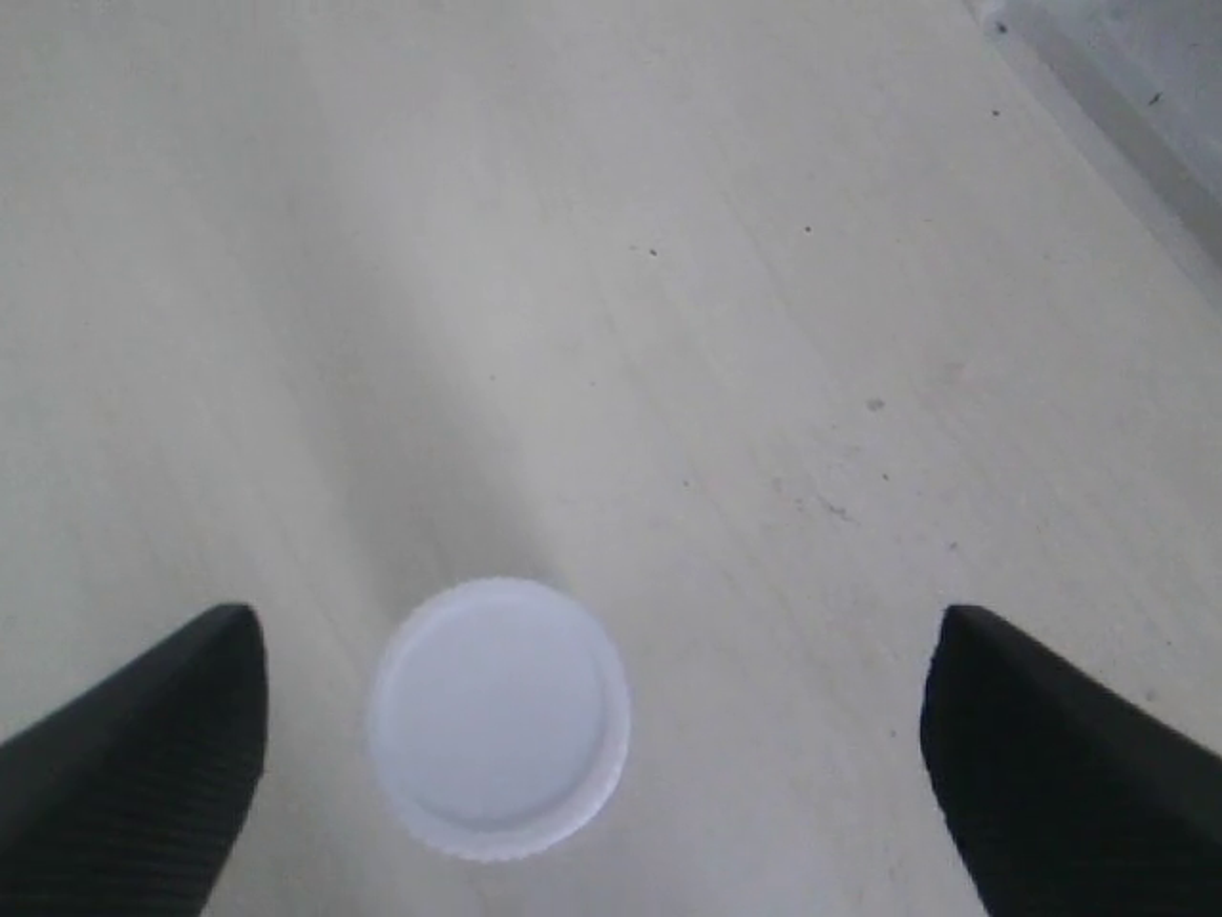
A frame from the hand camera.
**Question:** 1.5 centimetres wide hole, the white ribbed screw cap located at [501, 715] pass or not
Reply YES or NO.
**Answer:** NO

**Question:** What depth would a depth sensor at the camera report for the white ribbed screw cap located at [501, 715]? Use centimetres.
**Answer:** 12.5 centimetres

